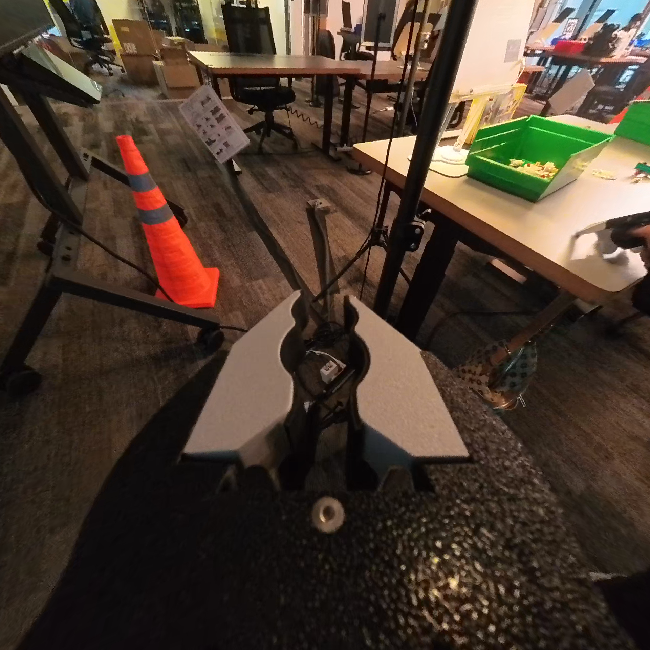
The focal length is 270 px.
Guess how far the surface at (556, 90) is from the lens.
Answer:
4.0 m.
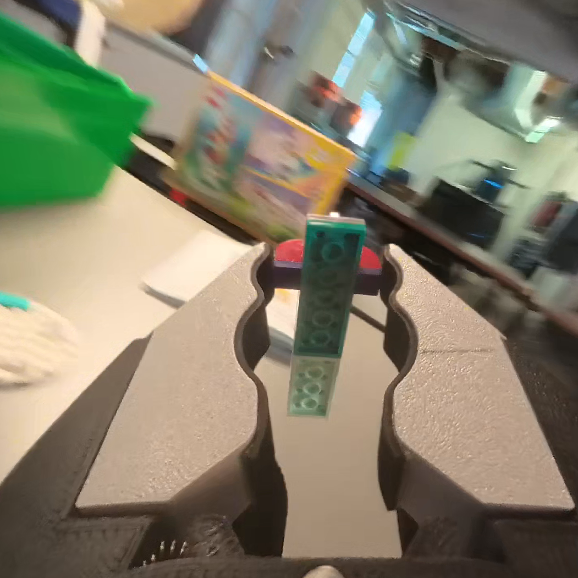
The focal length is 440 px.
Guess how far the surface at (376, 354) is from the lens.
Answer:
0.4 m.
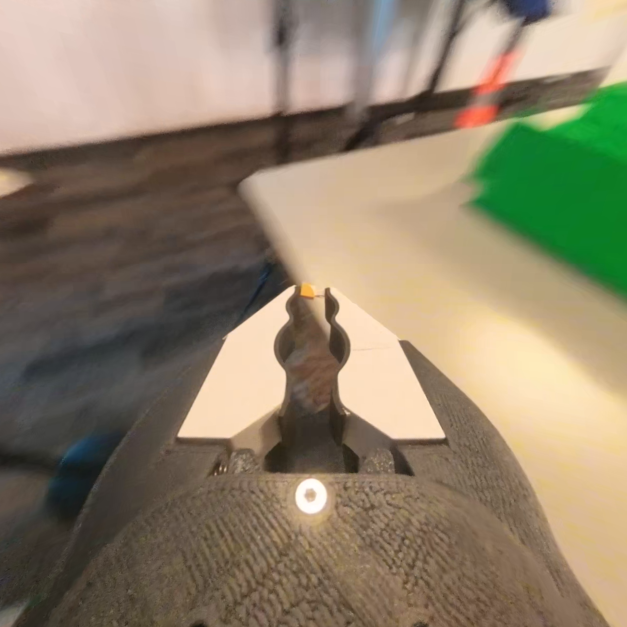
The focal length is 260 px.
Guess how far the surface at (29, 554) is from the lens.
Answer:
0.7 m.
